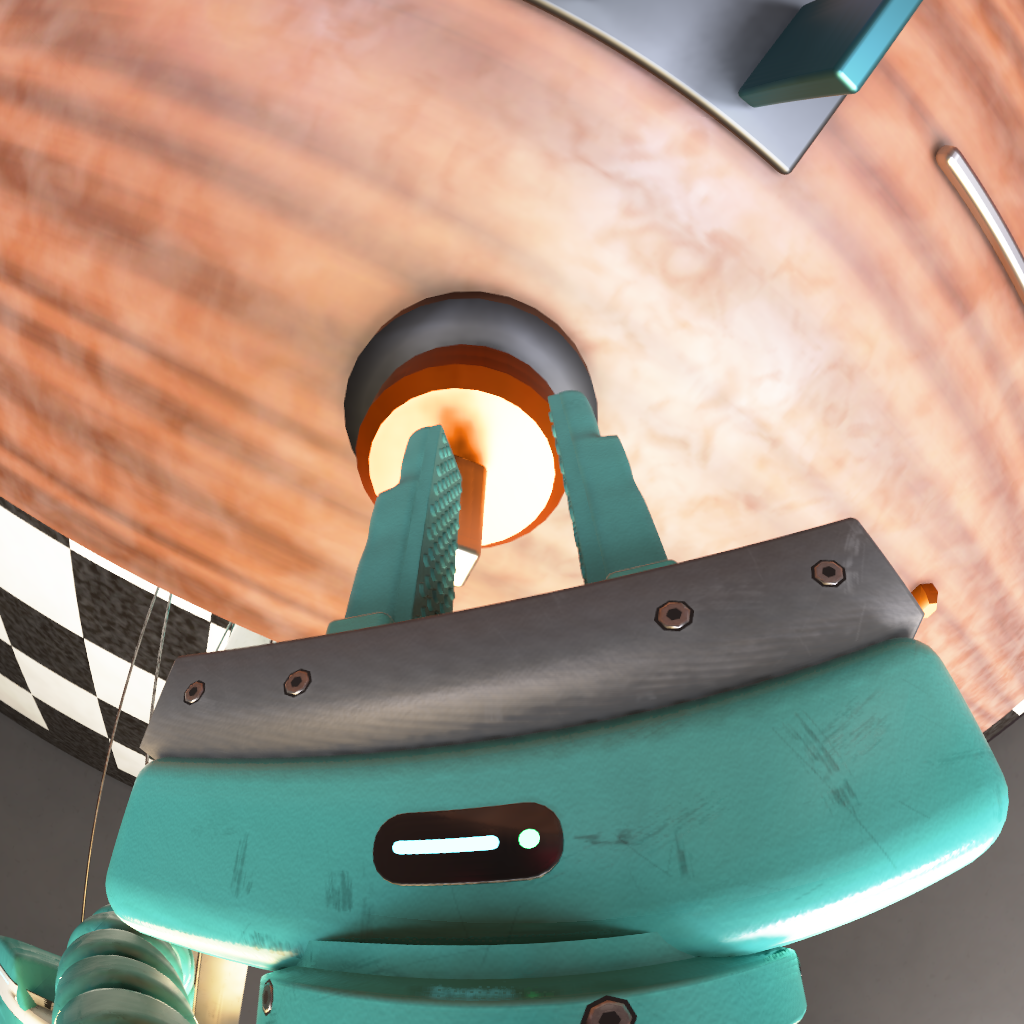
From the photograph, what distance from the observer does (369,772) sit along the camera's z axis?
52 mm

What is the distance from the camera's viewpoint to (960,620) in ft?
1.344

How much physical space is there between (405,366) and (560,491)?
9.2 centimetres

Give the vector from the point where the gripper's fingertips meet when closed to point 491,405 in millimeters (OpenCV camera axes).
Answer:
(-6, -22, 61)

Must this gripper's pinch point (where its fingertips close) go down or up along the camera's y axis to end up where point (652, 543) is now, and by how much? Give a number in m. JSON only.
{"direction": "down", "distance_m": 0.027}

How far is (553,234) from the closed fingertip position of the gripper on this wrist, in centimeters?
13.6

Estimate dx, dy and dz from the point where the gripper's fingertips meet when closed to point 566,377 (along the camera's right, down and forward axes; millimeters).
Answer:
(29, -44, 98)

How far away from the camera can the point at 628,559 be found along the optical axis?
85 millimetres

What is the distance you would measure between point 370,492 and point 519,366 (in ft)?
0.300

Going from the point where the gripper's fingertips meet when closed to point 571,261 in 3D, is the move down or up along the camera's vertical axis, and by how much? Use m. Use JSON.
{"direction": "up", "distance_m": 0.101}

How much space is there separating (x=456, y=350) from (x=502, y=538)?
0.092 m

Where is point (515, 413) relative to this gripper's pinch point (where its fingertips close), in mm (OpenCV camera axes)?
(4, -19, 63)

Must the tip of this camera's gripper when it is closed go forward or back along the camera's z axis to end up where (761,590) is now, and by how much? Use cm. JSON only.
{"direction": "back", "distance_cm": 9.3}

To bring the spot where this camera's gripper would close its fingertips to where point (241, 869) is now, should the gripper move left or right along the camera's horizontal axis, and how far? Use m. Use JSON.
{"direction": "left", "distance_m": 0.027}

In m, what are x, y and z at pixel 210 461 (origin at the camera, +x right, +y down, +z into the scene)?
(-0.197, -0.033, 0.303)

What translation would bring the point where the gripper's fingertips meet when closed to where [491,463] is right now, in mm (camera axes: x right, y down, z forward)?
(-6, 0, 78)

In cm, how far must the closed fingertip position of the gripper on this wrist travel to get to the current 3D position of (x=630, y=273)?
14.3

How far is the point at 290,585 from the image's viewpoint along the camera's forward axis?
36.9cm

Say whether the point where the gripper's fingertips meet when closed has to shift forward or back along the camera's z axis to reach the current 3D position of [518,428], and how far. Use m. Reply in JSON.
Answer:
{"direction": "forward", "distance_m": 0.068}

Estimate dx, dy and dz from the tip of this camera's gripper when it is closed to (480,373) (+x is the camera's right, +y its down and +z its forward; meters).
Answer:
(-0.010, -0.035, 0.058)
